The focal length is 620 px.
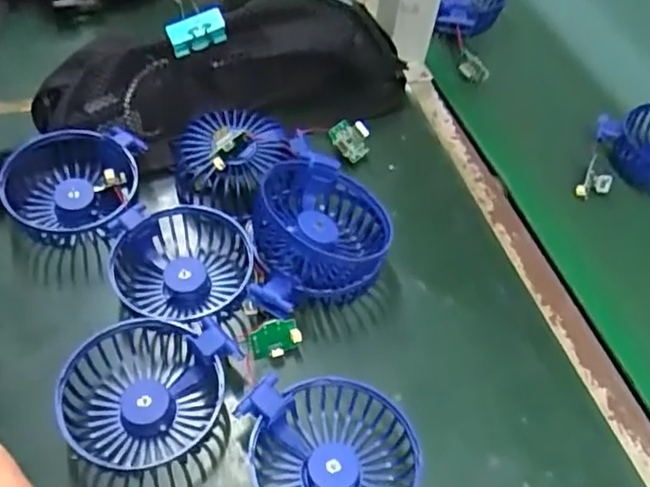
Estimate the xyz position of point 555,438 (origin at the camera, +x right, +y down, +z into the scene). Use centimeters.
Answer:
(13.8, 11.7, 37.0)

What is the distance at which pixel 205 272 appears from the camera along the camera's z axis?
0.403 m

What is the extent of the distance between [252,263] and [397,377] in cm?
11.7

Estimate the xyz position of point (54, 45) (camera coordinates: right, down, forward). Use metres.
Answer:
(-0.242, -0.176, 0.563)

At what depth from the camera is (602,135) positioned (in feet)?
1.692

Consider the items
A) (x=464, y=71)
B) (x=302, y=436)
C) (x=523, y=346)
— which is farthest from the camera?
(x=464, y=71)

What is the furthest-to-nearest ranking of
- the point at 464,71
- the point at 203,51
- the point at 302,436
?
the point at 464,71, the point at 203,51, the point at 302,436

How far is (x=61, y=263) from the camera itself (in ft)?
1.389

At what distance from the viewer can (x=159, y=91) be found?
476 mm

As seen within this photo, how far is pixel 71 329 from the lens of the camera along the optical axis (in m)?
0.392

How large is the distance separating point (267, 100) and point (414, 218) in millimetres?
152

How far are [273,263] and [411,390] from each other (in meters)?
0.117

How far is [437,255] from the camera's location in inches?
17.97

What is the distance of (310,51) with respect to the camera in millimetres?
504

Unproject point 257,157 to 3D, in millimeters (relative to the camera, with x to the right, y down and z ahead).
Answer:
(-48, -60, 444)

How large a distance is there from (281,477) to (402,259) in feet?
0.595

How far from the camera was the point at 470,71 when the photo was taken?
1.852 feet

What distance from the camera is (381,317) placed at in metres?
0.422

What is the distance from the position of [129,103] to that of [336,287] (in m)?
0.217

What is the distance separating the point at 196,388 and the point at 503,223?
257 millimetres

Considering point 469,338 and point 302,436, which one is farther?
point 469,338

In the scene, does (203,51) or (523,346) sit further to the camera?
(203,51)

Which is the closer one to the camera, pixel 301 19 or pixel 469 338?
pixel 469 338
